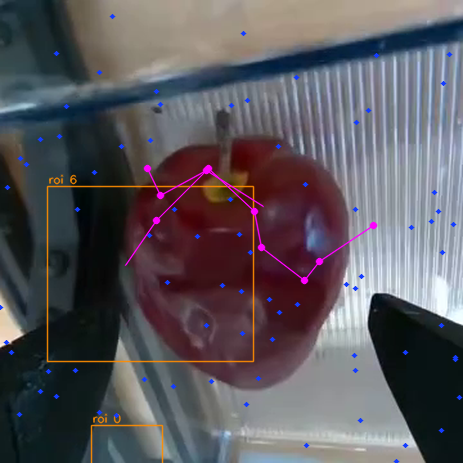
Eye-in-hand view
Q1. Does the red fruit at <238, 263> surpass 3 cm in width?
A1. Yes.

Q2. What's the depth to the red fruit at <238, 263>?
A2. ~11.4 cm.

